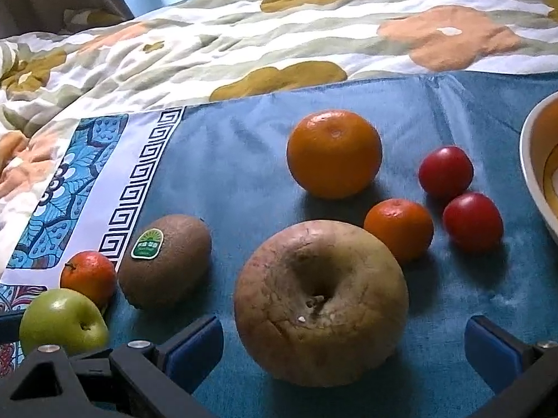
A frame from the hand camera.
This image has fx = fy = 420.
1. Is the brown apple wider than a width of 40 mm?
Yep
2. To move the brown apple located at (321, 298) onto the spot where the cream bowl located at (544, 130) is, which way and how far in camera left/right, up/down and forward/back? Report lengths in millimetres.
141 mm right / 89 mm up / 88 mm forward
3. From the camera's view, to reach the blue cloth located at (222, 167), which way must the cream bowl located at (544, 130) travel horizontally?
Left
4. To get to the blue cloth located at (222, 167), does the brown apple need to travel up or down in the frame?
Up
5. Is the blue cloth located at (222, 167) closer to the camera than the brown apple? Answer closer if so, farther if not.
Farther
